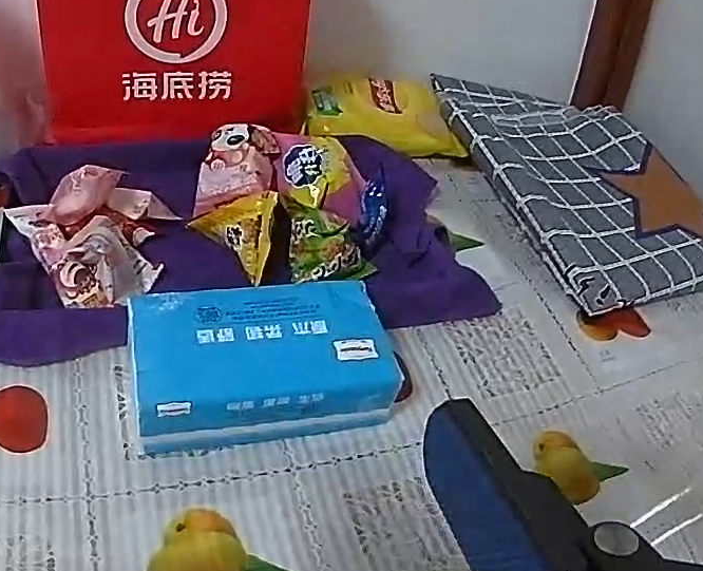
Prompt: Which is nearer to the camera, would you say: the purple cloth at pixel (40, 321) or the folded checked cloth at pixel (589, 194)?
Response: purple cloth

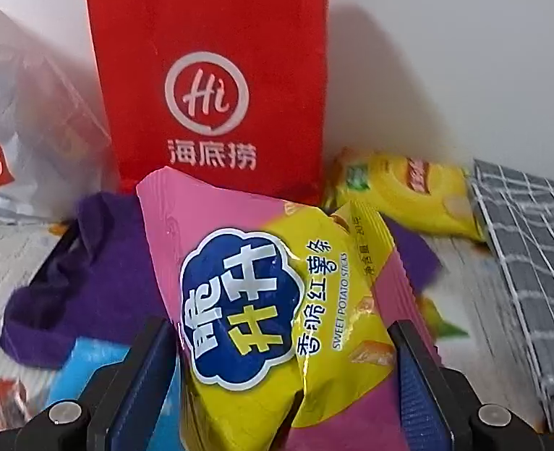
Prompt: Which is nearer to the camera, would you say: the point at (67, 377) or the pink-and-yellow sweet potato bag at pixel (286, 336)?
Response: pink-and-yellow sweet potato bag at pixel (286, 336)

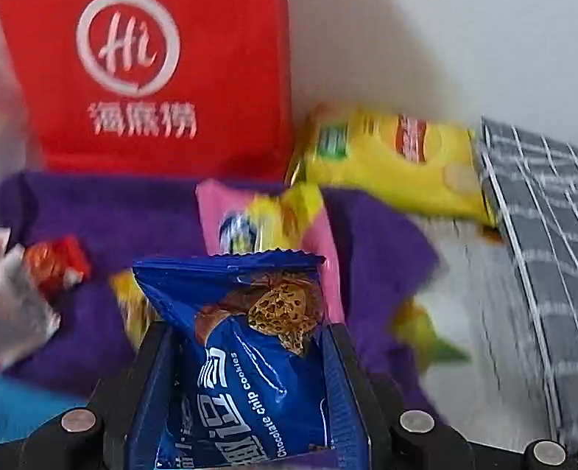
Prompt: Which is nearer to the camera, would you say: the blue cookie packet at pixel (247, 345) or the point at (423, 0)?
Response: blue cookie packet at pixel (247, 345)

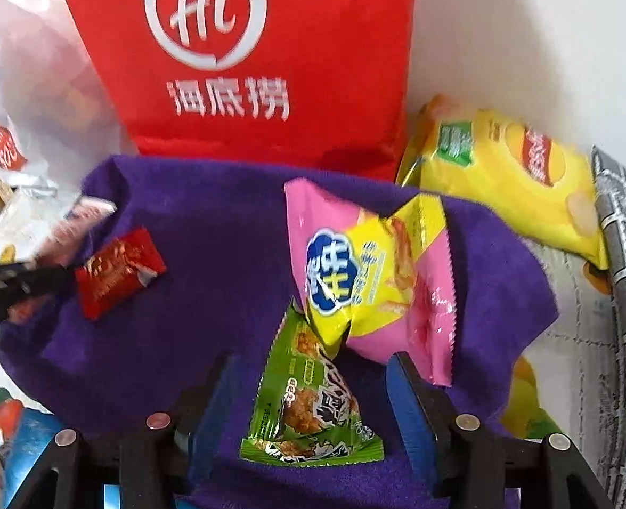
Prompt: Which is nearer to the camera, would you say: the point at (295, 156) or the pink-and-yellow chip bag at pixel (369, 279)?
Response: pink-and-yellow chip bag at pixel (369, 279)

